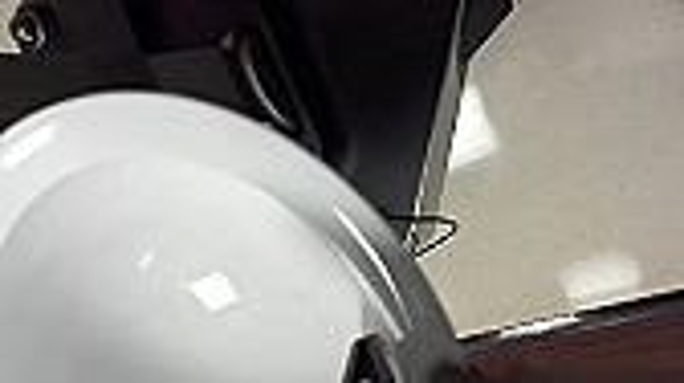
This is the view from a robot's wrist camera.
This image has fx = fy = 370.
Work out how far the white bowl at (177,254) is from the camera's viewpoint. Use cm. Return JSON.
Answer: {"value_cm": 14.3}
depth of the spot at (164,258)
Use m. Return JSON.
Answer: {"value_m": 0.144}
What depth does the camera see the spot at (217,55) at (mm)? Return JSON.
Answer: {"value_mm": 335}
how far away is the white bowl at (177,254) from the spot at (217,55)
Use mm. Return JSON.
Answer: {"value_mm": 248}
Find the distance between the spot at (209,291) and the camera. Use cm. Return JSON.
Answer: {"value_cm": 14.4}
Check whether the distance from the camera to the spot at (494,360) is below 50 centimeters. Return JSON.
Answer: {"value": false}
